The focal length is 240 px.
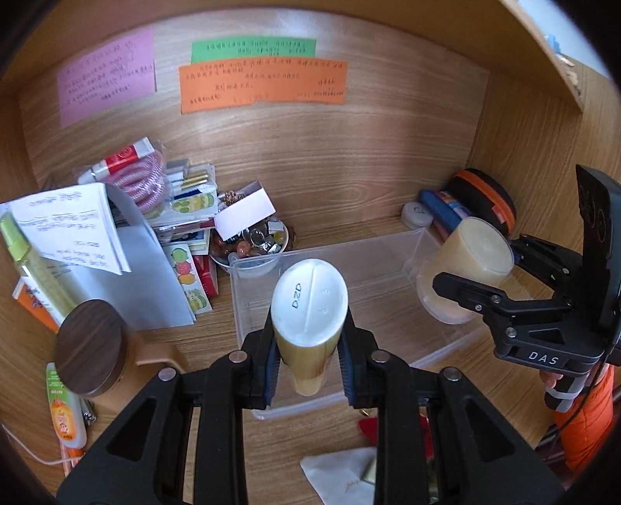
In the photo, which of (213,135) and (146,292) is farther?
(213,135)

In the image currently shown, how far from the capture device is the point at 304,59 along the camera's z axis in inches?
8.62

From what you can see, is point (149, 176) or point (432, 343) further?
point (432, 343)

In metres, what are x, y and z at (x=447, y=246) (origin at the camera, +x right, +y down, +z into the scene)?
(0.098, -0.004, 0.152)

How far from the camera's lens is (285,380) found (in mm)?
223

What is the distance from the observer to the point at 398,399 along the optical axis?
0.055 meters

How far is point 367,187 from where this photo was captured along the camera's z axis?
38.9 cm

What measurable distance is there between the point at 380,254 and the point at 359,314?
0.084m

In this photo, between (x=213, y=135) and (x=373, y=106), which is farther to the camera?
(x=373, y=106)

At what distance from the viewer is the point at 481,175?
0.348 m

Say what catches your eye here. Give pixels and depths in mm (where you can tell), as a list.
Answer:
- tube (309, 311): 80 mm
- desk (272, 451): 166 mm
- bin (248, 295)
- orange sleeve (586, 424)

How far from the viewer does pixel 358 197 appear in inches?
15.56

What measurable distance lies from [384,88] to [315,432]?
0.433 meters

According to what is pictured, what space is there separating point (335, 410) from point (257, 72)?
1.245 ft

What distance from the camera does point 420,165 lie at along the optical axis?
391 mm

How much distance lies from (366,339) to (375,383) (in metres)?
0.021

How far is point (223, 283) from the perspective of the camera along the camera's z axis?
0.312m

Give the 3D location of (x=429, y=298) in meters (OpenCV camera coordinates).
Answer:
(0.090, 0.036, 0.163)
